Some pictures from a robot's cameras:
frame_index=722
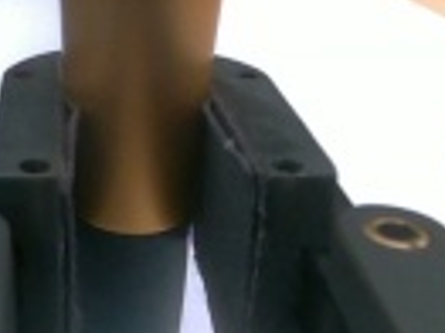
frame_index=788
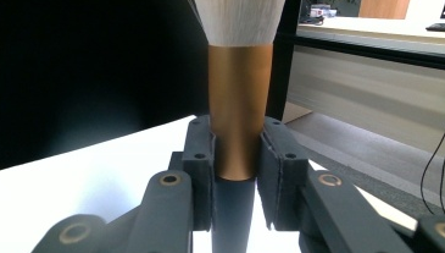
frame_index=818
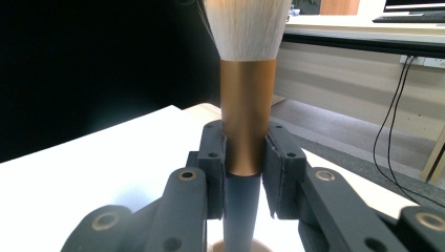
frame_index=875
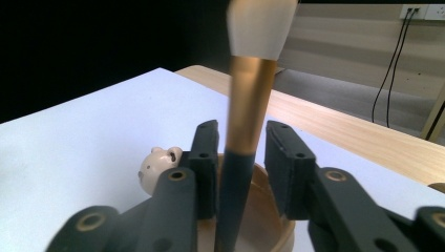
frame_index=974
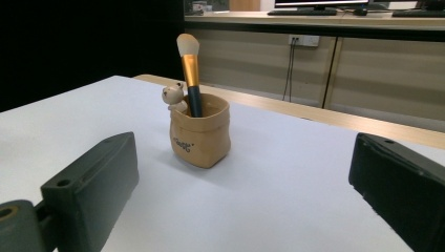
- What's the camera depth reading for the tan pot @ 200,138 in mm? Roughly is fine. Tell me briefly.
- From the lens, the tan pot @ 200,138 is about 272mm away.
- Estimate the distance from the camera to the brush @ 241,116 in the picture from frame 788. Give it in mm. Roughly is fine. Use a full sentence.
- The brush @ 241,116 in the picture from frame 788 has a depth from the camera of 90mm.
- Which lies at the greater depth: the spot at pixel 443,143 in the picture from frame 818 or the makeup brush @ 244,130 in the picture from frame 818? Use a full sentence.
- Of the spot at pixel 443,143 in the picture from frame 818 and the makeup brush @ 244,130 in the picture from frame 818, the more distant from the viewpoint is the spot at pixel 443,143 in the picture from frame 818.
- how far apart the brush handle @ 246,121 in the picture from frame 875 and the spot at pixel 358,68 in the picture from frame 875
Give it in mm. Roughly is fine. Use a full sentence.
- The brush handle @ 246,121 in the picture from frame 875 and the spot at pixel 358,68 in the picture from frame 875 are 1366mm apart.
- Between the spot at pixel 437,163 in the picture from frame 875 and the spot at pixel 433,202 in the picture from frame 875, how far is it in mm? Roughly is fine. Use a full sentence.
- In the real scene, the spot at pixel 433,202 in the picture from frame 875 and the spot at pixel 437,163 in the picture from frame 875 are separated by 84mm, point to point.
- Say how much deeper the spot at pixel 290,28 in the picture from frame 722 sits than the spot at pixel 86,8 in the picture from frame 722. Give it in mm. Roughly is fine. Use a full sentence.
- Taking the spot at pixel 86,8 in the picture from frame 722 as the reference, the spot at pixel 290,28 in the picture from frame 722 is farther away by 409mm.
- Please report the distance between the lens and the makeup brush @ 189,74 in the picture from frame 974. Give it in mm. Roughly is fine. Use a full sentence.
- Relative to the camera, the makeup brush @ 189,74 in the picture from frame 974 sits at a depth of 303mm.
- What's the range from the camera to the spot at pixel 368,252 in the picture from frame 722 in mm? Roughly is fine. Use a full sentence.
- The distance between the lens and the spot at pixel 368,252 in the picture from frame 722 is 73mm.
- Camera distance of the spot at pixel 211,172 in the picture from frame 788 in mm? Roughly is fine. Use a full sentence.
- From the lens, the spot at pixel 211,172 in the picture from frame 788 is about 78mm away.
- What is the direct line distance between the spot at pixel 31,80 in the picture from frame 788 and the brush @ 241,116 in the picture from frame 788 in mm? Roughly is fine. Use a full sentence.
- Between the spot at pixel 31,80 in the picture from frame 788 and the brush @ 241,116 in the picture from frame 788, the distance is 546mm.
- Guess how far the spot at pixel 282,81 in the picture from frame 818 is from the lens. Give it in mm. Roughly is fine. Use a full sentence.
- The camera is separated from the spot at pixel 282,81 in the picture from frame 818 by 1593mm.
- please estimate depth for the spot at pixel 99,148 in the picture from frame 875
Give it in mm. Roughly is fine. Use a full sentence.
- Along the camera's viewing axis, the spot at pixel 99,148 in the picture from frame 875 is 300mm out.
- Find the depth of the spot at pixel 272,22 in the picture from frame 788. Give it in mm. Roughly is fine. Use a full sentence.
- In camera coordinates, the spot at pixel 272,22 in the picture from frame 788 has a depth of 81mm.
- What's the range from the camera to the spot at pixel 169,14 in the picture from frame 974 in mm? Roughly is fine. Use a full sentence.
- Relative to the camera, the spot at pixel 169,14 in the picture from frame 974 sits at a depth of 1264mm.
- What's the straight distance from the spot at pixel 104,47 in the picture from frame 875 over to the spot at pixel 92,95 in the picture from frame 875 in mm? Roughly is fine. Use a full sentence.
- distance from the spot at pixel 104,47 in the picture from frame 875 to the spot at pixel 92,95 in the picture from frame 875 is roughly 303mm
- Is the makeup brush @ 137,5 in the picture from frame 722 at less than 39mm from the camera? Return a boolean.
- False
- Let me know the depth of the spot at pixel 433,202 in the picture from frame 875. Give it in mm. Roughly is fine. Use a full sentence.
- The estimated depth of the spot at pixel 433,202 in the picture from frame 875 from the camera is 184mm.
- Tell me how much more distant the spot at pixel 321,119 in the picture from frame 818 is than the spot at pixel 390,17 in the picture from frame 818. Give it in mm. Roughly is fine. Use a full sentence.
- From the viewpoint, the spot at pixel 321,119 in the picture from frame 818 is farther than the spot at pixel 390,17 in the picture from frame 818 by approximately 603mm.
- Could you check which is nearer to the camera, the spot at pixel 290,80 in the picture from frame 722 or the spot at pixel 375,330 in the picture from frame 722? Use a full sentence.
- From the camera's viewpoint, the closer of the spot at pixel 290,80 in the picture from frame 722 and the spot at pixel 375,330 in the picture from frame 722 is the spot at pixel 375,330 in the picture from frame 722.
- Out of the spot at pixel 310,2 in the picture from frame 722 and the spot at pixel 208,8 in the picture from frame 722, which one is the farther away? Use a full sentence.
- Of the spot at pixel 310,2 in the picture from frame 722 and the spot at pixel 208,8 in the picture from frame 722, the camera is farther from the spot at pixel 310,2 in the picture from frame 722.
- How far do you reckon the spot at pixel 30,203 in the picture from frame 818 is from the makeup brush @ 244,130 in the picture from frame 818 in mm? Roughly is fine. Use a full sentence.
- The 3D distance between the spot at pixel 30,203 in the picture from frame 818 and the makeup brush @ 244,130 in the picture from frame 818 comes to 371mm.
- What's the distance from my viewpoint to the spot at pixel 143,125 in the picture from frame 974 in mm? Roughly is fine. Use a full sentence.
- Measured from the camera, the spot at pixel 143,125 in the picture from frame 974 is 402mm away.
